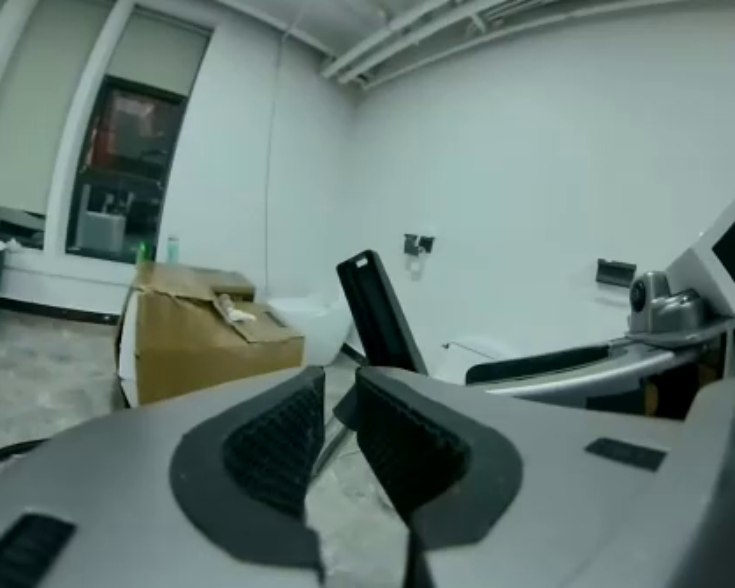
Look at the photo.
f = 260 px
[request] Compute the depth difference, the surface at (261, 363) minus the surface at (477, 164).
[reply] Something like -0.8 feet.
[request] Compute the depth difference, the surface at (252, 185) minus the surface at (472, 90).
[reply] Something like 1.6 feet.
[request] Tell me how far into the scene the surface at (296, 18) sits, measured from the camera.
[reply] Around 4.7 feet.
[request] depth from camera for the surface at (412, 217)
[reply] Close to 6.0 feet.
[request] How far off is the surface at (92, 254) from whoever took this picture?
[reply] 4.6 feet.
